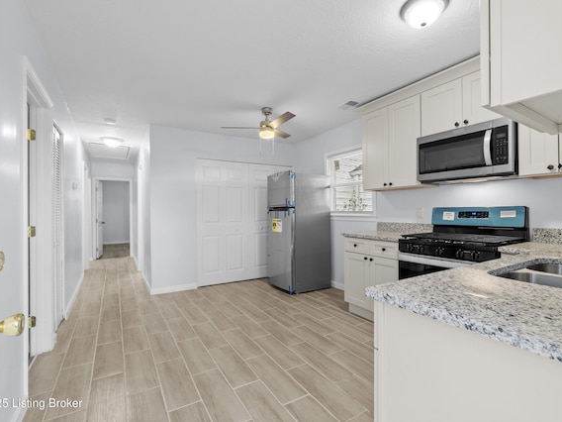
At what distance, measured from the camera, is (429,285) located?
93cm

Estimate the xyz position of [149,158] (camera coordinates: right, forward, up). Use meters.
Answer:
(-1.97, 4.30, 0.78)

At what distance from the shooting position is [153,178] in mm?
4261

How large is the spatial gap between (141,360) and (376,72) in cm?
333

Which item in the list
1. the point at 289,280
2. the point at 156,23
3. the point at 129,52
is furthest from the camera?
the point at 289,280

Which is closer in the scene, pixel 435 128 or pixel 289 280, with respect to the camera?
pixel 435 128

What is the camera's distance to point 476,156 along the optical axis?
234cm

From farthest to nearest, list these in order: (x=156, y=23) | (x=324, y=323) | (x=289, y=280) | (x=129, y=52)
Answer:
(x=289, y=280), (x=324, y=323), (x=129, y=52), (x=156, y=23)

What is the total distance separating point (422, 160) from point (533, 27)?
2311 mm

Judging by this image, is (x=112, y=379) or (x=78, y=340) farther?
(x=78, y=340)

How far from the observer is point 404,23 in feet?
6.50

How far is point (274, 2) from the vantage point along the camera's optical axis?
1.81 metres

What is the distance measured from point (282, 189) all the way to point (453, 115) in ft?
8.03

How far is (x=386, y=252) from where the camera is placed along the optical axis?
9.53 ft

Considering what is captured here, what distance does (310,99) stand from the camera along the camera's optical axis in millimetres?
3334

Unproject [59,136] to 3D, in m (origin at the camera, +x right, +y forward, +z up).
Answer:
(-2.40, 3.13, 0.81)

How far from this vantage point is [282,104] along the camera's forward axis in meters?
3.48

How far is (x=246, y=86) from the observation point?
299 cm

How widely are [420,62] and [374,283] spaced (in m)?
2.18

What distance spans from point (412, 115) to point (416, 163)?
519 mm

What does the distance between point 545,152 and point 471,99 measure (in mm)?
739

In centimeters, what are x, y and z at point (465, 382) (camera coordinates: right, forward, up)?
(46, 69, -43)

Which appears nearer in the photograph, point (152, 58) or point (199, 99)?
point (152, 58)
